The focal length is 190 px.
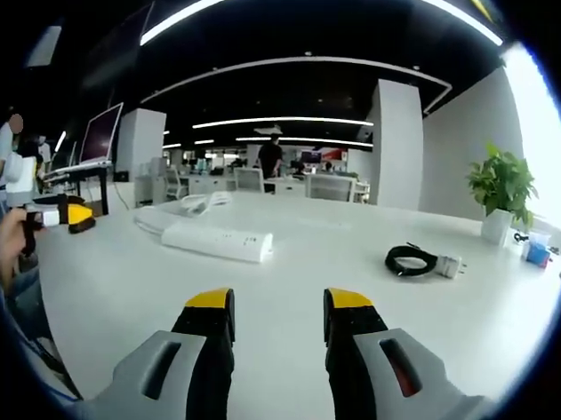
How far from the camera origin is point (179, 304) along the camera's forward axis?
16.5 cm

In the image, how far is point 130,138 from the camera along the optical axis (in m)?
3.206

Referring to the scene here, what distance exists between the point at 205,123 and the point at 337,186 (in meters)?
4.439

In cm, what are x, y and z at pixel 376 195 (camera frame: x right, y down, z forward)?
(156.8, -23.2, 278.9)

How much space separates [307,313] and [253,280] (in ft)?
0.307

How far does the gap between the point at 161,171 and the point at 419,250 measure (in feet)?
14.241

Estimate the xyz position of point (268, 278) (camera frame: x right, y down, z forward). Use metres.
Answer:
(-0.018, 0.097, 0.254)

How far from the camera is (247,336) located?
5.51 inches

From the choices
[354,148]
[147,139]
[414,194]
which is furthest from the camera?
[354,148]

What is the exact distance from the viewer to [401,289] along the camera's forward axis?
0.220 metres

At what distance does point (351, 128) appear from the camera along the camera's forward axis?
4.437 metres

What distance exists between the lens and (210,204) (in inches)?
25.08

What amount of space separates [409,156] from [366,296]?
3213 mm

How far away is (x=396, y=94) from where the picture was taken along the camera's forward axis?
7.582ft

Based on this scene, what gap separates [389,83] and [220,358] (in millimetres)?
3714

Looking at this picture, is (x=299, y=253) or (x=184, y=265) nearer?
(x=184, y=265)

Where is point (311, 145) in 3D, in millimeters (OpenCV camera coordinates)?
(846, -1764, 4861)

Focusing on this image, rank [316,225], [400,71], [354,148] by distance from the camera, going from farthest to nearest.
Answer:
1. [354,148]
2. [400,71]
3. [316,225]

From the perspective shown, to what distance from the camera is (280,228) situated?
1.747 ft

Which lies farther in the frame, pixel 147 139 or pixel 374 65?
pixel 147 139

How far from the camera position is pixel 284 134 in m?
4.876

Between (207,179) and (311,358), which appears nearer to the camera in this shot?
(311,358)

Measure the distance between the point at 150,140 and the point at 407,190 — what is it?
560.4cm
